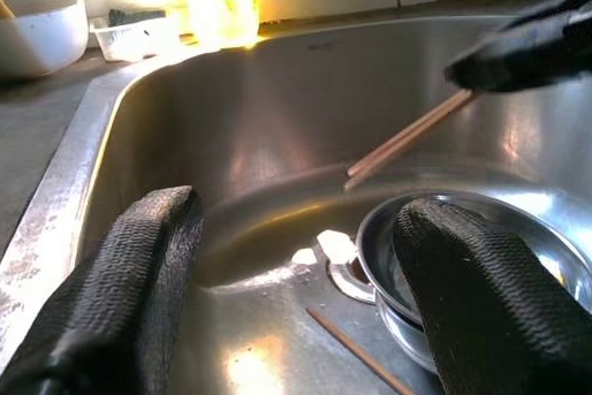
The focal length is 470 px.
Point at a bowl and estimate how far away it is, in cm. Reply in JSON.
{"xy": [27, 46], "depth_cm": 40.0}
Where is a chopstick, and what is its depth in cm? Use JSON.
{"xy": [331, 328], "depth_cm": 38.7}
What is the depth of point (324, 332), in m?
0.389
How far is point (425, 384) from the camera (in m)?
0.331
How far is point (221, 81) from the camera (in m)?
0.480
